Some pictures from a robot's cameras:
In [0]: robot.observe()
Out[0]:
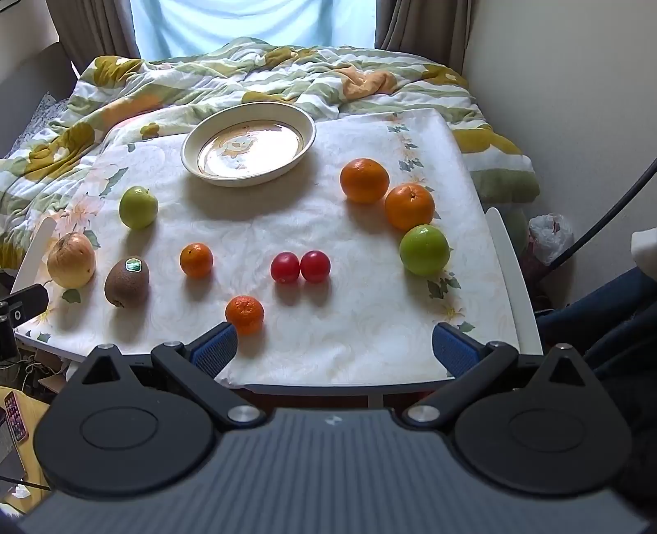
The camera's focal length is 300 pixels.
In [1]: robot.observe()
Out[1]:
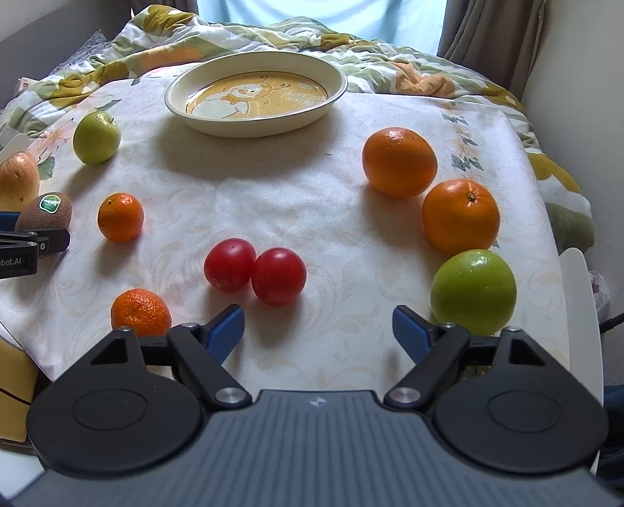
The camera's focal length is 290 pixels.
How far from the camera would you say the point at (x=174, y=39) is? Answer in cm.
~74.4 centimeters
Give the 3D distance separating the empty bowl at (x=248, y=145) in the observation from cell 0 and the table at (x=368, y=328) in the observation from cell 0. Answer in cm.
~31.7 centimeters
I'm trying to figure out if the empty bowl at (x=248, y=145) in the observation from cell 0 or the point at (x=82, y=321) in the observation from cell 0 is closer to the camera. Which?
the point at (x=82, y=321) in the observation from cell 0
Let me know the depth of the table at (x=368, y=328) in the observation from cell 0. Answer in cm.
~28.1 centimeters
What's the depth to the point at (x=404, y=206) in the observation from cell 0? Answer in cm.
~32.1 centimeters
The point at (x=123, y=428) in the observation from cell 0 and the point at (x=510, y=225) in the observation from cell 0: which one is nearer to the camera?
the point at (x=123, y=428) in the observation from cell 0
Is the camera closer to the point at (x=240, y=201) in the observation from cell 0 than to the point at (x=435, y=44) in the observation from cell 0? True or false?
true
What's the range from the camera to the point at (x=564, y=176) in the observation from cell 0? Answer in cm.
~66.2 centimeters
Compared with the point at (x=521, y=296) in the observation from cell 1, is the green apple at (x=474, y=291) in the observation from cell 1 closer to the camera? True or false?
true
